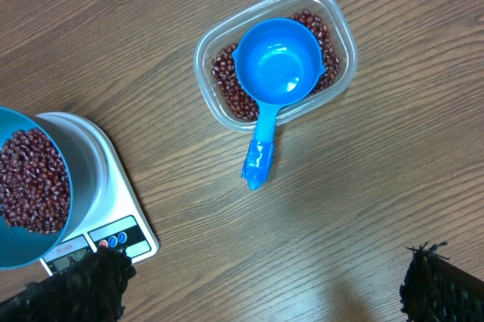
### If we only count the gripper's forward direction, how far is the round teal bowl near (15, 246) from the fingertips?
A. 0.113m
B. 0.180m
B

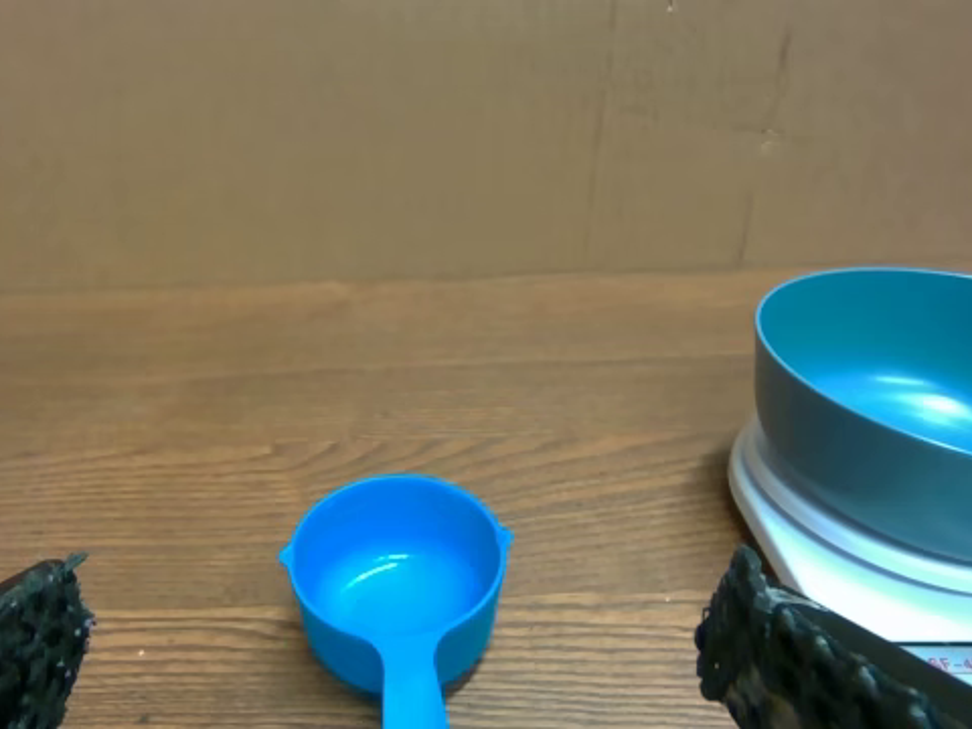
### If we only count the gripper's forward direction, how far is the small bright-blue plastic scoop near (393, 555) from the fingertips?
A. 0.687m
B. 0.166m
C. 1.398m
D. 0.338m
B

